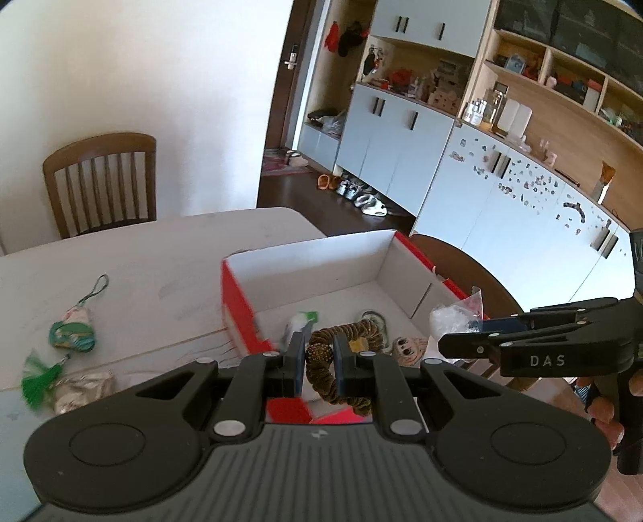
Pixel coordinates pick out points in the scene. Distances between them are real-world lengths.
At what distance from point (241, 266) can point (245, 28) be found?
43.24 inches

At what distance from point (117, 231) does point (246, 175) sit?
3.164 feet

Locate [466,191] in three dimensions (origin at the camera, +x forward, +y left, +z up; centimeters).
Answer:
(178.5, -97.7, 50.9)

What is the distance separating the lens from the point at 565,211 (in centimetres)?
127.6

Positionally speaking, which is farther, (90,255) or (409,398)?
(90,255)

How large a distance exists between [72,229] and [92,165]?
266 mm

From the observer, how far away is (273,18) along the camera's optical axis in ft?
2.97

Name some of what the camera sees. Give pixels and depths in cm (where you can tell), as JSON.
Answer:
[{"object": "foil wad", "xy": [84, 387], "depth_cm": 24.1}, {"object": "green pouch charm", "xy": [72, 333], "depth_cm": 27.6}, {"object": "red box", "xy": [321, 264], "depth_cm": 44.0}, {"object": "doll-face charm", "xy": [408, 349], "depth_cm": 39.7}, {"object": "brown beaded bracelet", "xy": [319, 357]}, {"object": "bag", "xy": [451, 317], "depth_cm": 21.7}]

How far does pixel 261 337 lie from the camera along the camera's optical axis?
0.28m

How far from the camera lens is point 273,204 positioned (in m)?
2.28

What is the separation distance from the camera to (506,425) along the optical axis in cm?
5.2

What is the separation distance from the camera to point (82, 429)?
0.151ft

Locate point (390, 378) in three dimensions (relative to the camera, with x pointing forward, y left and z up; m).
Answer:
(0.084, -0.021, -0.033)

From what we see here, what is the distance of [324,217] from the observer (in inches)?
90.20

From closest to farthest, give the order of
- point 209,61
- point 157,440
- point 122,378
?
1. point 157,440
2. point 122,378
3. point 209,61

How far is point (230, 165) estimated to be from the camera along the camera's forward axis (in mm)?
1288

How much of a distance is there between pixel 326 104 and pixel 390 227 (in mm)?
1616

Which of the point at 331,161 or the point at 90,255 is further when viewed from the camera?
the point at 331,161
